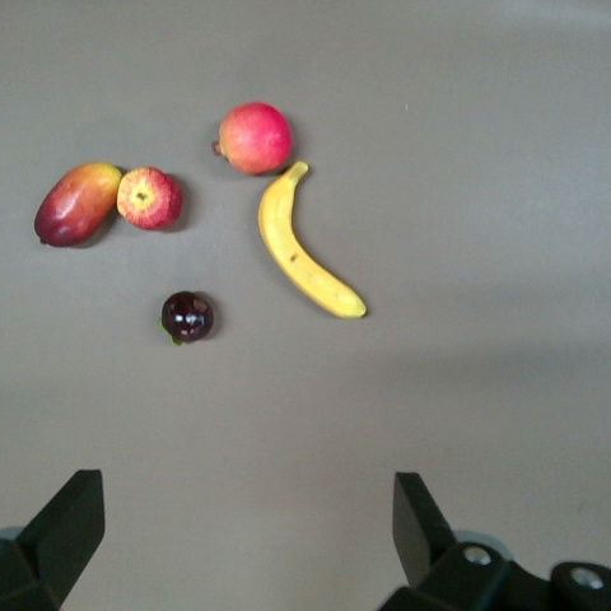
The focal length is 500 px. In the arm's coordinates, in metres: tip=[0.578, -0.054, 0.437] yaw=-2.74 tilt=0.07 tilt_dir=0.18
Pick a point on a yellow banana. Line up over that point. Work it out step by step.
Yellow banana: pixel (316, 280)
Spot straight below the gripper: (297, 335)
Error right in the picture ≈ 0.023 m
Error up in the picture ≈ 0.067 m
Picture right, in the arm's axes = (cos(yaw), sin(yaw)) = (cos(-2.74), sin(-2.74)) = (-0.920, -0.391)
Picture up, in the arm's axes = (-sin(yaw), cos(yaw)) = (0.391, -0.920)
Move = error right * picture right + error up * picture up = 0.023 * (-0.920, -0.391) + 0.067 * (0.391, -0.920) = (0.005, -0.071) m
New position = tip + move = (0.578, -0.054) + (0.005, -0.071) = (0.583, -0.125) m
Distance to move = sqrt(0.005^2 + (-0.071)^2) = 0.071 m
Lined up before the move (within 0.02 m)? 0.071 >= 0.02, so no
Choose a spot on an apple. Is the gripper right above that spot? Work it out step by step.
Apple: pixel (149, 197)
Spot straight below the gripper: (297, 335)
Error right in the picture ≈ -0.156 m
Error up in the picture ≈ 0.161 m
Picture right, in the arm's axes = (cos(yaw), sin(yaw)) = (cos(-2.74), sin(-2.74)) = (-0.920, -0.391)
Picture up, in the arm's axes = (-sin(yaw), cos(yaw)) = (0.391, -0.920)
Move = error right * picture right + error up * picture up = -0.156 * (-0.920, -0.391) + 0.161 * (0.391, -0.920) = (0.206, -0.087) m
New position = tip + move = (0.578, -0.054) + (0.206, -0.087) = (0.784, -0.141) m
Distance to move = sqrt(0.206^2 + (-0.087)^2) = 0.224 m
Lined up (within 0.02 m)? 0.224 >= 0.02, so no
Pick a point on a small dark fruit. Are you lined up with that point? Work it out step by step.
Small dark fruit: pixel (186, 318)
Spot straight below the gripper: (297, 335)
Error right in the picture ≈ -0.123 m
Error up in the picture ≈ 0.027 m
Picture right, in the arm's axes = (cos(yaw), sin(yaw)) = (cos(-2.74), sin(-2.74)) = (-0.920, -0.391)
Picture up, in the arm's axes = (-sin(yaw), cos(yaw)) = (0.391, -0.920)
Move = error right * picture right + error up * picture up = -0.123 * (-0.920, -0.391) + 0.027 * (0.391, -0.920) = (0.124, 0.023) m
New position = tip + move = (0.578, -0.054) + (0.124, 0.023) = (0.702, -0.031) m
Distance to move = sqrt(0.124^2 + 0.023^2) = 0.126 m
Lined up (within 0.02 m)? 0.126 >= 0.02, so no
